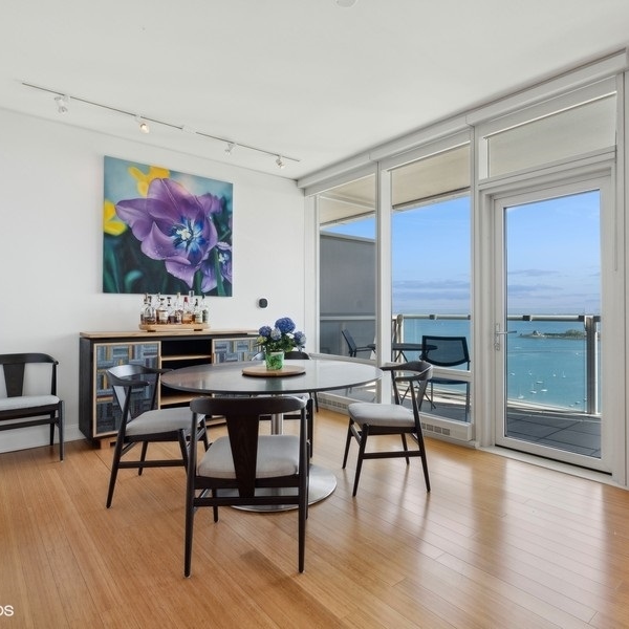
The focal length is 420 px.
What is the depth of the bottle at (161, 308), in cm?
385.8
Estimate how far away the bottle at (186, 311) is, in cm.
402.2
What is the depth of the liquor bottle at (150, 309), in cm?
386.0
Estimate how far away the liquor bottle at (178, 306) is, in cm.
398.0
